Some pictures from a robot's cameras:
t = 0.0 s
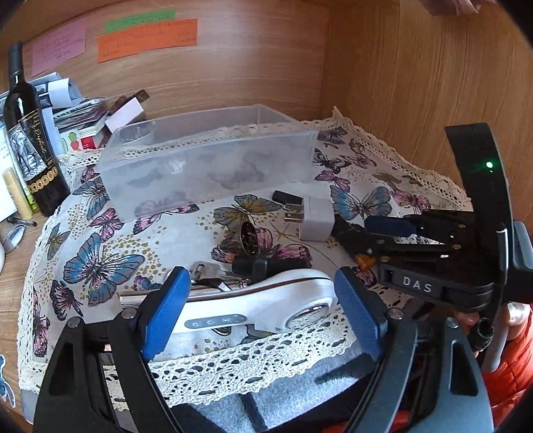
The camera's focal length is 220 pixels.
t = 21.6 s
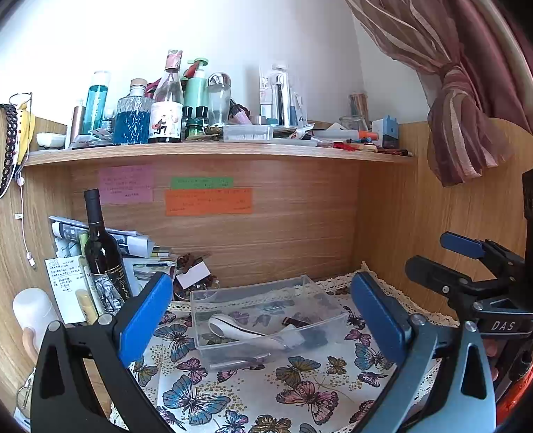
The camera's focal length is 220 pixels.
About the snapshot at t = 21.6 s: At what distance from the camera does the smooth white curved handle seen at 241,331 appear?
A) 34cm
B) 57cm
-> A
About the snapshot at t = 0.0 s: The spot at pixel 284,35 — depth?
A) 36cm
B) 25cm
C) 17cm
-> A
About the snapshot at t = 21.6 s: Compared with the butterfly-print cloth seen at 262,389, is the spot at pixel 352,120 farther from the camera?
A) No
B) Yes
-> B
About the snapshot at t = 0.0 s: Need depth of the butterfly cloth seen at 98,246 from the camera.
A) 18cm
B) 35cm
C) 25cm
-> A
